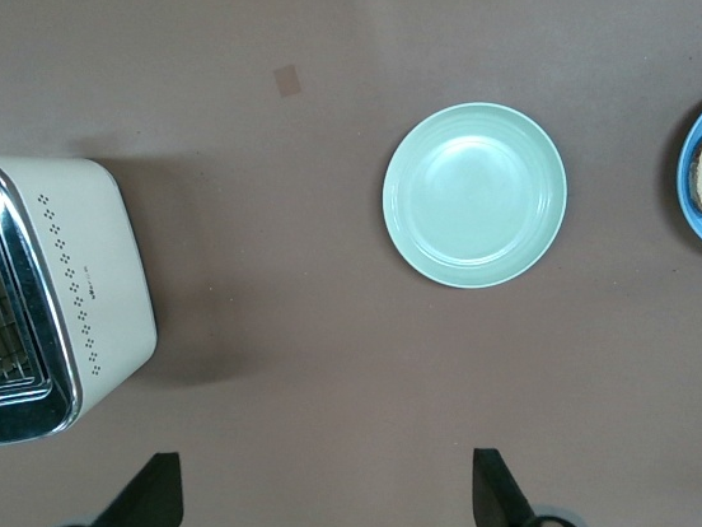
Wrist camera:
**Question:** To slide the toaster toward the centre of the photo, which side of it should you push on, left or right?
**Answer:** left

**Question:** Of right or left, which half of the picture contains the toaster?
**Answer:** left

